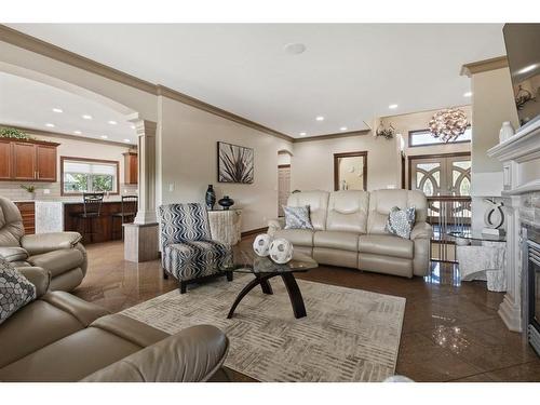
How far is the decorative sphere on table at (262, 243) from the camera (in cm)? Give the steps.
Opposite edges: (262, 233), (262, 256)
Actual size ~ 21.4 cm
Size in the image = 256 - 233 = 23 px
Focal length ~ 260 px
Depth = focal length * actual size / size in the image = 260 * 21.4 / 23 = 241.9 cm
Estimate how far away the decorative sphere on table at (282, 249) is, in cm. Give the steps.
Opposite edges: (281, 237), (281, 264)
Actual size ~ 22.9 cm
Size in the image = 264 - 237 = 27 px
Depth = focal length * actual size / size in the image = 260 * 22.9 / 27 = 220.5 cm
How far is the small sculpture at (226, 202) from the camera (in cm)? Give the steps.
Opposite edges: (221, 208), (232, 199)
Actual size ~ 27.7 cm
Size in the image = sqrt((232 - 221)**2 + (208 - 199)**2) = 14 px
Depth = focal length * actual size / size in the image = 260 * 27.7 / 14 = 514.4 cm
